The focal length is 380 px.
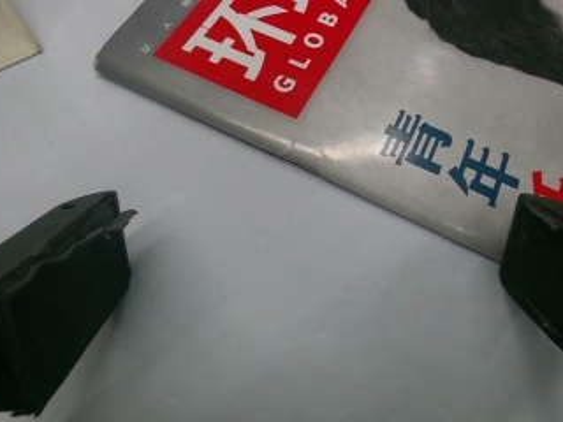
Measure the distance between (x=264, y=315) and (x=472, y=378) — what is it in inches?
1.98

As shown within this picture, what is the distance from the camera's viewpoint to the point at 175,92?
0.378 ft

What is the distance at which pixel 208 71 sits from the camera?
0.387 feet

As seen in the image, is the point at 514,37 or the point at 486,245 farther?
the point at 514,37

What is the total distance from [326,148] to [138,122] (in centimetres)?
5.7

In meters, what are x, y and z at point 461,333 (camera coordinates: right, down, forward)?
(0.043, 0.029, 0.090)

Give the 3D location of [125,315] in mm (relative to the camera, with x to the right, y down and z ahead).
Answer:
(-38, 25, 94)

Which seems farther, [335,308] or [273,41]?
[273,41]

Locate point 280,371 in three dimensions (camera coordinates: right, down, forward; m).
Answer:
(0.000, 0.037, 0.088)

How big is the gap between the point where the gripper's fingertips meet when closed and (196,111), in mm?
49

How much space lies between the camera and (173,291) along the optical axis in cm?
9.6

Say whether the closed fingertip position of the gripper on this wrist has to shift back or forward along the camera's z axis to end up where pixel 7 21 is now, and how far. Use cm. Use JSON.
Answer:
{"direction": "forward", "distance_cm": 1.9}

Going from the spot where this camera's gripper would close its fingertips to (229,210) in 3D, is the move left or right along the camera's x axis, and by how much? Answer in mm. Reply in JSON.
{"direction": "left", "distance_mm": 26}

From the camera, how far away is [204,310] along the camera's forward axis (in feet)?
0.307

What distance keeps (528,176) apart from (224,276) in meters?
0.087

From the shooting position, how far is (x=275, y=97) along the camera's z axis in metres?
0.114

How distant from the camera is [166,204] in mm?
105

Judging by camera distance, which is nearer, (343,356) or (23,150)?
(343,356)

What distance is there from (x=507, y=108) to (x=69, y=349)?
127 millimetres

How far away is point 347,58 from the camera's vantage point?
0.120 m

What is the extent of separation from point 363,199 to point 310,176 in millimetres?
16

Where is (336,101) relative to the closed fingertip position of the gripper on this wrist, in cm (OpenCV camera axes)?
(0.4, -3.5, 0.3)

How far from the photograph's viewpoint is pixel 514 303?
93 mm

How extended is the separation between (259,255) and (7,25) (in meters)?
0.118

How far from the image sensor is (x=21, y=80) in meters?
0.122
